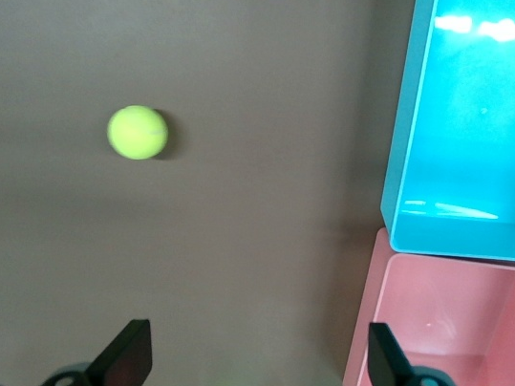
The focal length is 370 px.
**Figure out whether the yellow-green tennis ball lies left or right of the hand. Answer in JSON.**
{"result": "left"}

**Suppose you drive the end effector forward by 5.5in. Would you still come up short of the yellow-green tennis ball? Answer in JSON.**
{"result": true}

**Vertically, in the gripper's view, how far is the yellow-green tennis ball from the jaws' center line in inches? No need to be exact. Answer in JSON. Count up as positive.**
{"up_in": 4}

